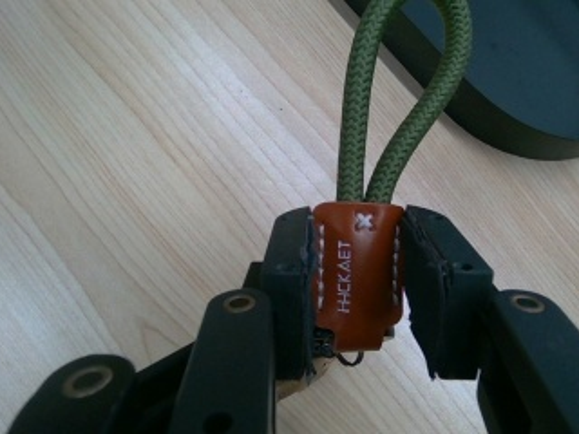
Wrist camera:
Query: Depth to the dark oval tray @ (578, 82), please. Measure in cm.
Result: ~20.8 cm
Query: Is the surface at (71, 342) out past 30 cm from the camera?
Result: No
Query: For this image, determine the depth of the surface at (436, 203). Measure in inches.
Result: ~7.7 in
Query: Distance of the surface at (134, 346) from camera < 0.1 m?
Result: No
